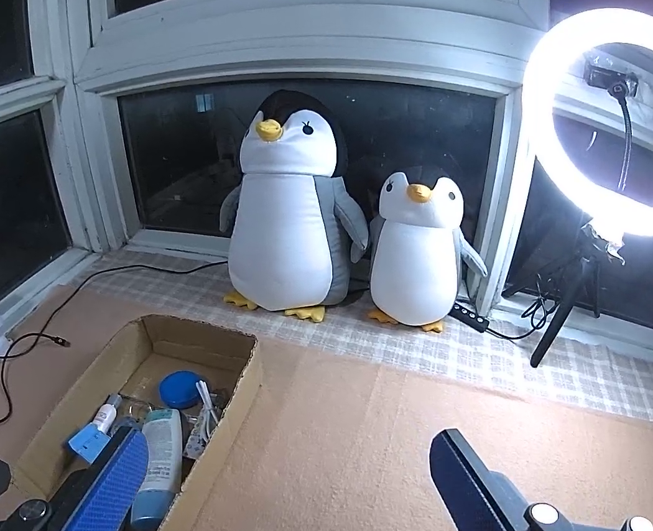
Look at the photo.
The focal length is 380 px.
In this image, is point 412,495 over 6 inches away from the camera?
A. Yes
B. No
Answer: A
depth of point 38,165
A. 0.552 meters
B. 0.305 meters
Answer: A
